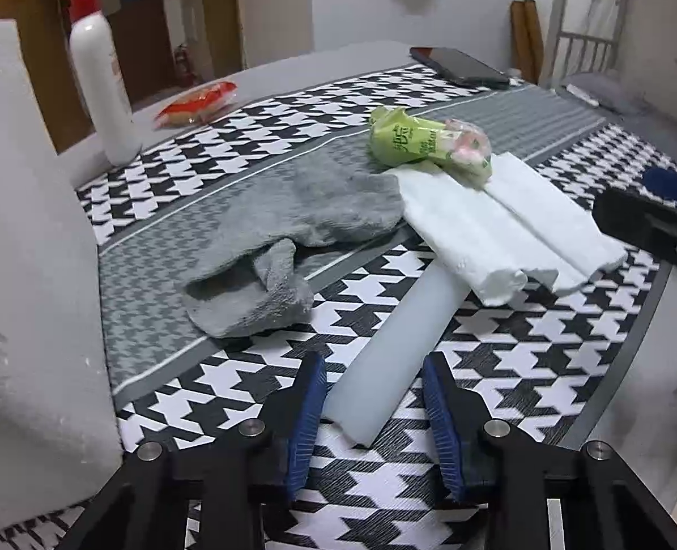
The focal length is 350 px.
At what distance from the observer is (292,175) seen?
223mm

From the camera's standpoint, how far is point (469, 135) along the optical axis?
0.190 meters

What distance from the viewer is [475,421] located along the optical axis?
0.261 feet

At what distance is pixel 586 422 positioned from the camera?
103mm

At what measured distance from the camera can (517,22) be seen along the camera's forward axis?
1516 mm

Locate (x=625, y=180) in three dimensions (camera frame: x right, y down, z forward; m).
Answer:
(0.237, -0.080, 0.211)

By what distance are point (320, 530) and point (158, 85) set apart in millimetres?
3987

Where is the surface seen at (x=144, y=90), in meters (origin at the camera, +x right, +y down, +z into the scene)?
(-2.077, -1.888, 2.865)

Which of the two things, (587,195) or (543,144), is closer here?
(587,195)

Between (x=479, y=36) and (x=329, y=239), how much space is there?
6.663ft

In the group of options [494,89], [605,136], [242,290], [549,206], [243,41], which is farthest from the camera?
[243,41]

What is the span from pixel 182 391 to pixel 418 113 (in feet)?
0.929

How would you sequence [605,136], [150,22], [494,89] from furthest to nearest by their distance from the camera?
[150,22] → [494,89] → [605,136]

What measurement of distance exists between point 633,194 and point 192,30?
3444 mm

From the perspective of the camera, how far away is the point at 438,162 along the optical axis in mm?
199

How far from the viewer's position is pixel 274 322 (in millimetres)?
134

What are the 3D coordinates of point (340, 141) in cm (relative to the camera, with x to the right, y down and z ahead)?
(0.0, -10.0, 24.9)

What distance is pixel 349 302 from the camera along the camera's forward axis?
15.3cm

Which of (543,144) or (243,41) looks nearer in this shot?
(543,144)

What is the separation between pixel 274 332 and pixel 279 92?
11.77 inches

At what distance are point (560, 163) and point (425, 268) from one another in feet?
0.554

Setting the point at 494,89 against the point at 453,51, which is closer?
the point at 494,89

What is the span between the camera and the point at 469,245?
0.456 ft
